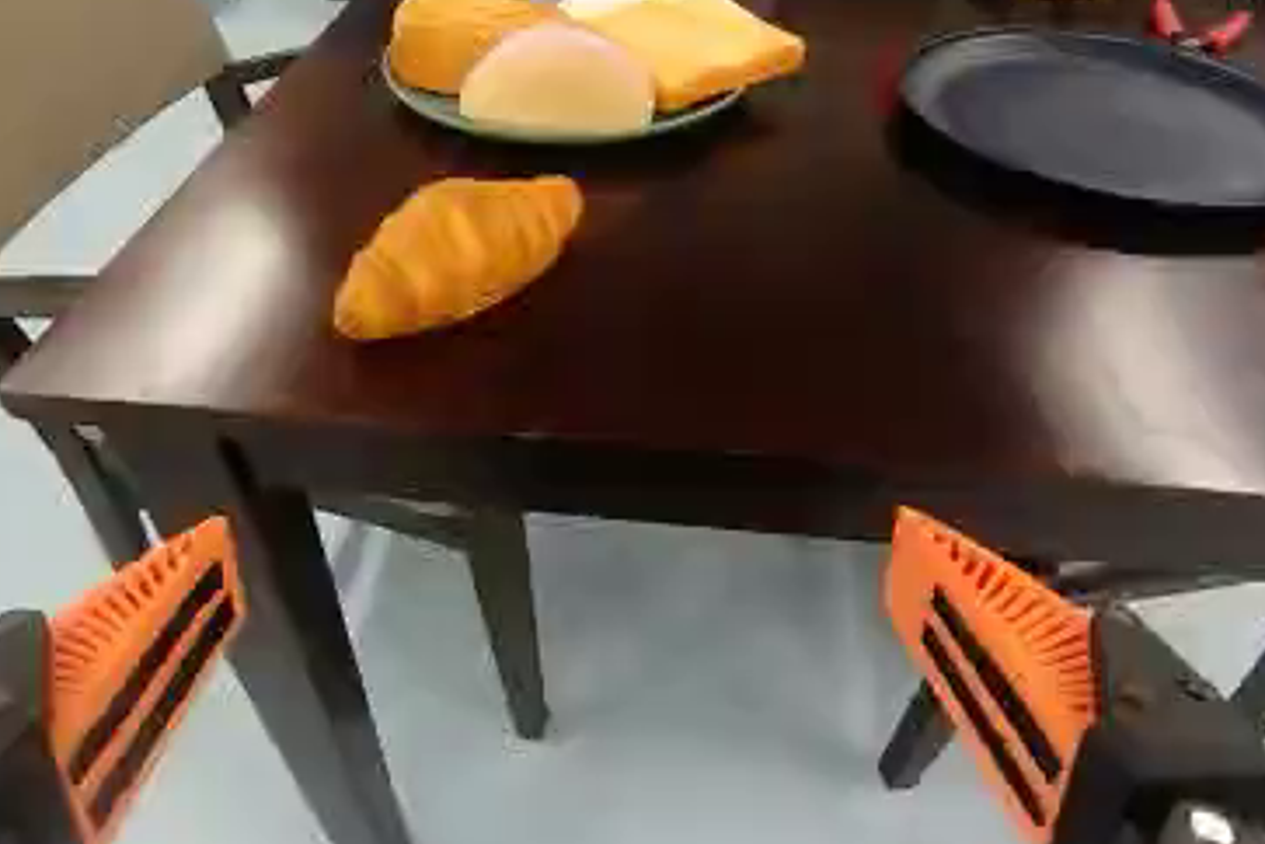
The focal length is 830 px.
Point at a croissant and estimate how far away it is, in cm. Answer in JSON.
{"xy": [454, 256], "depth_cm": 36.2}
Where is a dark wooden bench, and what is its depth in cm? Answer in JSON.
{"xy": [879, 322], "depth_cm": 37.8}
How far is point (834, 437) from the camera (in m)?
0.324
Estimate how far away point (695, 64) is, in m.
0.516
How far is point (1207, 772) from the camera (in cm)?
10.7
